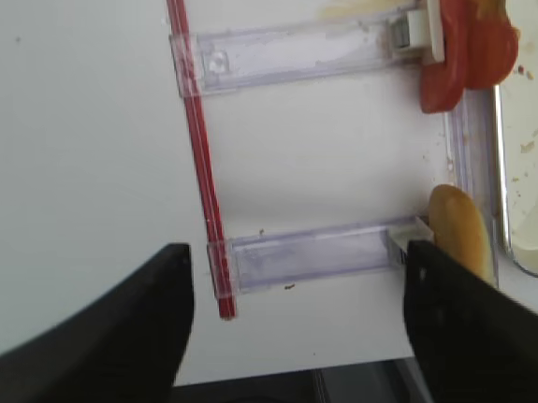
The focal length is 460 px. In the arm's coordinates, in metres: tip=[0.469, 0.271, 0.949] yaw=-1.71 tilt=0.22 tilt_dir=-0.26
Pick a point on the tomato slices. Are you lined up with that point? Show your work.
Tomato slices: at (465, 41)
Going straight down, the gripper lands at: (288, 168)
Gap right in the image: about 0.094 m
Gap up in the image: about 0.075 m
Image right, in the arm's axes = (cos(yaw), sin(yaw)) = (cos(-1.71), sin(-1.71)) = (-0.139, -0.990)
Image up, in the arm's axes = (-sin(yaw), cos(yaw)) = (0.990, -0.139)
Move = gap right * image right + gap up * image up = 0.094 * (-0.139, -0.990) + 0.075 * (0.990, -0.139) = (0.061, -0.103) m
Target = tip + move = (0.469, 0.271) + (0.061, -0.103) = (0.530, 0.168) m
Length of the move = sqrt(0.061^2 + (-0.103)^2) = 0.120 m
Lined up (within 0.02 m)? 0.120 >= 0.02, so no
